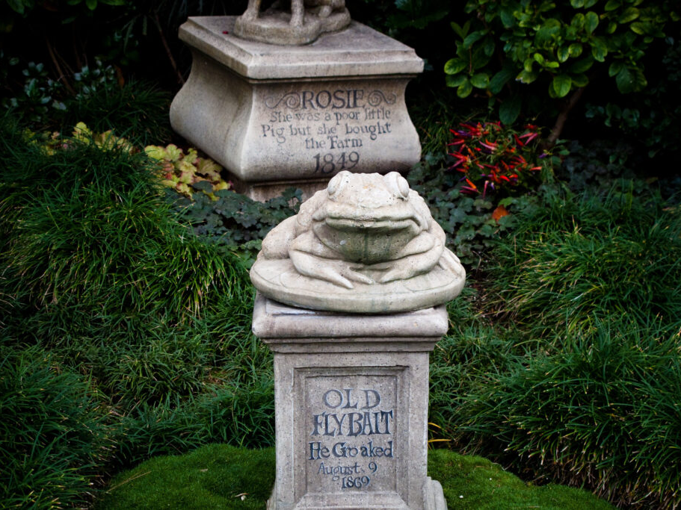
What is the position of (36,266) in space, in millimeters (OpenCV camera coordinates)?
(-1578, 58, 4558)

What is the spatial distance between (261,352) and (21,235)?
149cm

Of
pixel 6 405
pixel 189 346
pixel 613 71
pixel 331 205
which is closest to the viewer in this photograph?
pixel 331 205

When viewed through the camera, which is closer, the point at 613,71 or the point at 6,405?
the point at 6,405

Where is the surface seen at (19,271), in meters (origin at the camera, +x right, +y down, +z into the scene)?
(-1.67, 0.09, 4.58)

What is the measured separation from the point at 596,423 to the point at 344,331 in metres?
1.29

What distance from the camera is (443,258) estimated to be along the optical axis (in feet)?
9.91

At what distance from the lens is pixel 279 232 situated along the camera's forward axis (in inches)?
122

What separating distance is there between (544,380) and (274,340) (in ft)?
4.47

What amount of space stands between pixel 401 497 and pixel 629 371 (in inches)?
45.8

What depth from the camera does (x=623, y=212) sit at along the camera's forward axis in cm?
491

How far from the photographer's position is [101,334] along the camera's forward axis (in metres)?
4.44

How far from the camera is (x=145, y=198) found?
195 inches

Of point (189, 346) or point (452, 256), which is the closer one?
point (452, 256)

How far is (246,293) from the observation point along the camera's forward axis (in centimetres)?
456

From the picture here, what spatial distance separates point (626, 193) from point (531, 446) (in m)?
2.04

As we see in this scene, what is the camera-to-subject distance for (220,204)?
16.5 feet

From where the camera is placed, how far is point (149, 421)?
12.9ft

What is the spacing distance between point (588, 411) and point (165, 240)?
2.35m

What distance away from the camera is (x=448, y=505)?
3503 mm

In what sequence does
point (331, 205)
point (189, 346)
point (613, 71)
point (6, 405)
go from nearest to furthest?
point (331, 205), point (6, 405), point (189, 346), point (613, 71)

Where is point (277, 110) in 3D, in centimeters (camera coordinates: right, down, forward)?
(-38, -86, 525)

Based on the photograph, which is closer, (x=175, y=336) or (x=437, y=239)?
(x=437, y=239)
